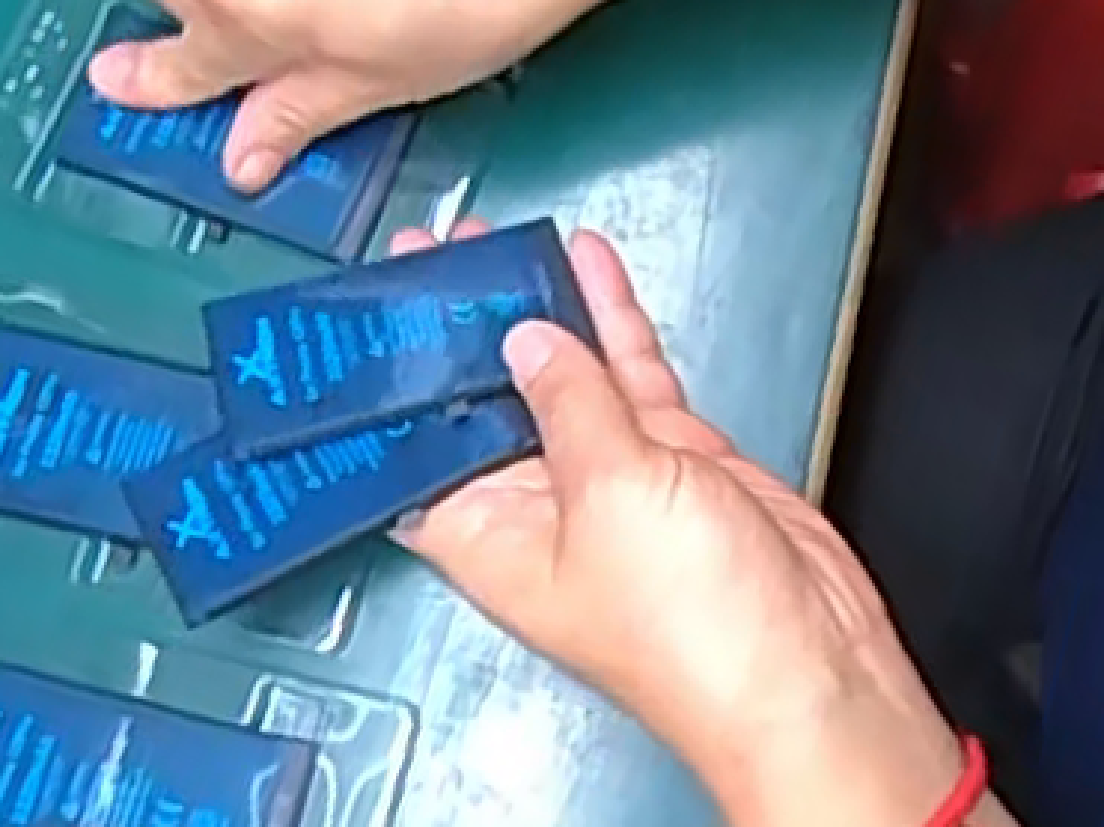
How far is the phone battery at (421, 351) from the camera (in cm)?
39.7
